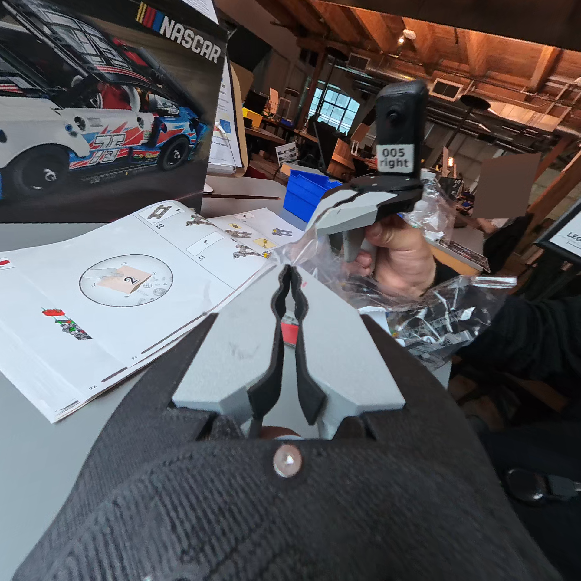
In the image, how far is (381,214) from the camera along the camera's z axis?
21.2 cm

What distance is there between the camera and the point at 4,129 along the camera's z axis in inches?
9.39

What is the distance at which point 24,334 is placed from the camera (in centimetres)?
19.1

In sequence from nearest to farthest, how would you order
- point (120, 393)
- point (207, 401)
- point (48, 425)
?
point (207, 401)
point (48, 425)
point (120, 393)

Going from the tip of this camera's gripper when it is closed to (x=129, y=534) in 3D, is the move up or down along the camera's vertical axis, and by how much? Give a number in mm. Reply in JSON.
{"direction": "down", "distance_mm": 56}

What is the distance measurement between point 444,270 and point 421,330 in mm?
162

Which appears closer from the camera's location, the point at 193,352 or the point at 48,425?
the point at 193,352

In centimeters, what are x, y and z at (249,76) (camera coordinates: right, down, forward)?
(-29.8, -156.0, 177.4)

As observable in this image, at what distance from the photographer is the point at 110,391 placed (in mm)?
184

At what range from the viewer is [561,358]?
33.9 centimetres

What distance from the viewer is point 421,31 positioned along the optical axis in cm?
473.9

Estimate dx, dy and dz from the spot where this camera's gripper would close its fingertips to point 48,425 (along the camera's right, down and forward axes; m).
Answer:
(-0.154, 0.101, 0.003)

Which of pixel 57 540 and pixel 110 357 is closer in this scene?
pixel 57 540

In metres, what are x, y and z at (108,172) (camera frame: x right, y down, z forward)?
(-0.235, -0.153, 0.315)

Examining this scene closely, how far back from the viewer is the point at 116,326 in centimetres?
22.2

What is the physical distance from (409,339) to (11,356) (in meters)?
0.297

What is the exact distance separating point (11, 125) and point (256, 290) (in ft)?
1.096

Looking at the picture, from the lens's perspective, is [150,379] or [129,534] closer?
[129,534]

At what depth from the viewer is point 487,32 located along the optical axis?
277.3cm

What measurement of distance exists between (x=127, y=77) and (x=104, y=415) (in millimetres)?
348

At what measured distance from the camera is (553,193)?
282.6 cm

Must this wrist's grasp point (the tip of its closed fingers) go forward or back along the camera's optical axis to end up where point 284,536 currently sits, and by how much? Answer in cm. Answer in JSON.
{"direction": "back", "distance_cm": 11.2}

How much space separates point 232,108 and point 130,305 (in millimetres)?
528

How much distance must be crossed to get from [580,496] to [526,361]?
0.595 feet

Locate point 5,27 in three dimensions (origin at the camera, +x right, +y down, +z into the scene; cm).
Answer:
(-24.2, -22.3, 20.7)

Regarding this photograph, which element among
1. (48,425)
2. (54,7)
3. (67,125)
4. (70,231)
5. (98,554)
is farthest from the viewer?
(70,231)

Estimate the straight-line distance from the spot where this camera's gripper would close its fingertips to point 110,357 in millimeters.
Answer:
168
